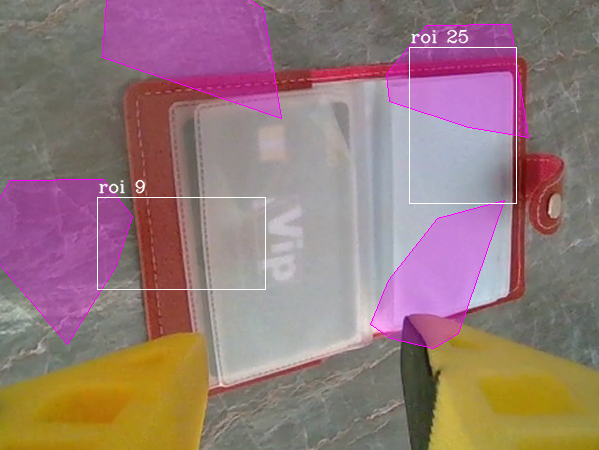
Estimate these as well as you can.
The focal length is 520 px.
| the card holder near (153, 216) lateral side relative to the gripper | Left. |
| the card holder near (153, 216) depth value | 15.4cm. |
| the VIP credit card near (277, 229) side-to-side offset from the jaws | 0.9cm to the left. |
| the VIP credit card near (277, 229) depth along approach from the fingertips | 7.0cm. |
